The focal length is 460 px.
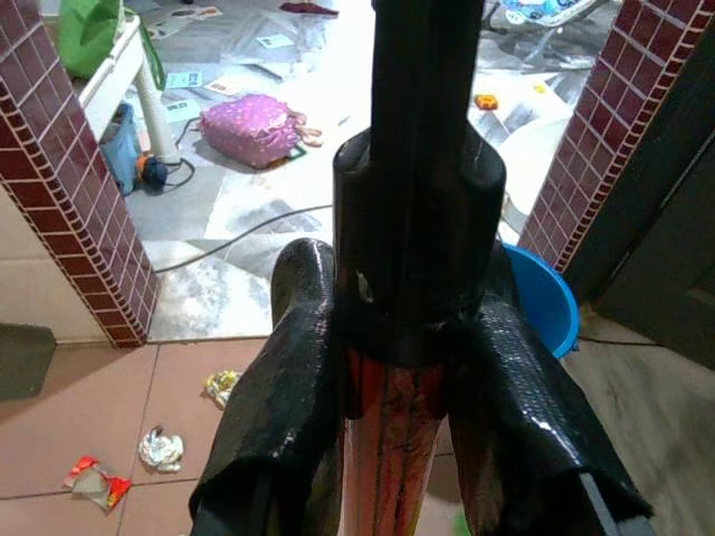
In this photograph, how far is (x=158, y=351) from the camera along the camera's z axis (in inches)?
36.30

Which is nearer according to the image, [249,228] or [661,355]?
[661,355]

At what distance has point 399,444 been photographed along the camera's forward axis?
9.0 centimetres

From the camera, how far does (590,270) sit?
0.94 m

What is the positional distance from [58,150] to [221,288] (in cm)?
44.9

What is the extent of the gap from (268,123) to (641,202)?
945 mm

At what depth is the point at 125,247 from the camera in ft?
2.87

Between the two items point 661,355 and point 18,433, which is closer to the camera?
point 18,433

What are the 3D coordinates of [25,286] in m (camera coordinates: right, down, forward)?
(-0.593, 0.033, 0.798)

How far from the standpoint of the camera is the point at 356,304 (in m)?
0.07

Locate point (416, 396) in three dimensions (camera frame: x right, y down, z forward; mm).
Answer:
(10, 23, 79)

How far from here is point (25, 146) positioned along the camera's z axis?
606mm

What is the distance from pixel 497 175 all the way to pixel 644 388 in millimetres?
1030

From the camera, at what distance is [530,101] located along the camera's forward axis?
64.52 inches

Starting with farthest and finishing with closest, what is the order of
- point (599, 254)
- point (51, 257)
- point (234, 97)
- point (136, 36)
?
point (234, 97) > point (136, 36) > point (599, 254) > point (51, 257)

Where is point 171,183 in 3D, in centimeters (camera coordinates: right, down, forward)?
(-53.4, -23.7, 128.1)

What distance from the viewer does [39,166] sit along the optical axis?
0.63m

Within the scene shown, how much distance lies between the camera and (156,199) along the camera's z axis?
1235mm

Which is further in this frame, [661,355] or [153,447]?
[661,355]

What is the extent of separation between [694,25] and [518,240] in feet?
1.85

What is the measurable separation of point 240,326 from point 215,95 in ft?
3.33

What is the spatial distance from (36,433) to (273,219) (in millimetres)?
673

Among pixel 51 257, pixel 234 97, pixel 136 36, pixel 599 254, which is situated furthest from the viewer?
pixel 234 97
